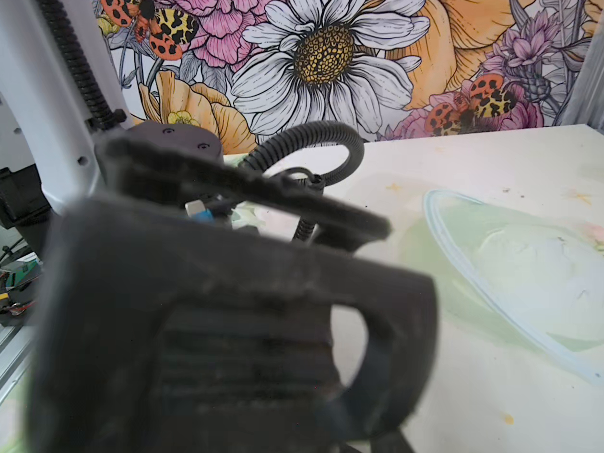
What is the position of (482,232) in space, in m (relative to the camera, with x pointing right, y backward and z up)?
(0.208, -0.367, -0.007)

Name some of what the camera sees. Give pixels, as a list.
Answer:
- clip (234, 334)

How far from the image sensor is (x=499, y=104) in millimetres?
572

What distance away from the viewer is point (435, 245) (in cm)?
35.8

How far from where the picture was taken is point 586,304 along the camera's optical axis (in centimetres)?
27.7

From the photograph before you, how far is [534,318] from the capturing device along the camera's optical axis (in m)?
0.27

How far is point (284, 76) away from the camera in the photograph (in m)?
0.56

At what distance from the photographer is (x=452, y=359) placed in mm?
251

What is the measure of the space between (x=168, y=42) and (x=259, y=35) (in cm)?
15.3

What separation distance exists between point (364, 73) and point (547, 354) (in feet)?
1.52

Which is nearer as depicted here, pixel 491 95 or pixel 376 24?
pixel 376 24

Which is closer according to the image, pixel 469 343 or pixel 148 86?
pixel 469 343

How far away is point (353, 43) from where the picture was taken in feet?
1.75

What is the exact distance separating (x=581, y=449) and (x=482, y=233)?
21.3 cm

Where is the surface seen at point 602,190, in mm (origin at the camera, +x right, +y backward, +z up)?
(378, -400, 42)

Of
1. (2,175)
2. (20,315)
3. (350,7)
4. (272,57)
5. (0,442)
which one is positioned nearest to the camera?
(0,442)

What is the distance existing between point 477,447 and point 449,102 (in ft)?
1.72

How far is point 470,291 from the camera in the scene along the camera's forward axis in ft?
0.99
